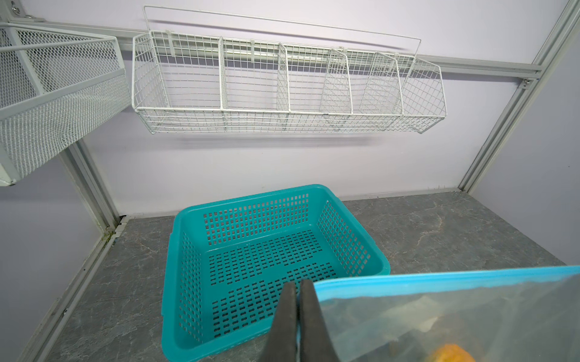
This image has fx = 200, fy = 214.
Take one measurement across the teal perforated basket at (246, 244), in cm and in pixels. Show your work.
Real size ~ 36.1 cm
Edges: (163, 298), (352, 214)
Apparent size = sqrt((352 - 163)**2 + (298 - 214)**2) = 207 px
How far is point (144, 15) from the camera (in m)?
0.355
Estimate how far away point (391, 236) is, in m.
0.553
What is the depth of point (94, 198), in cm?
48.5
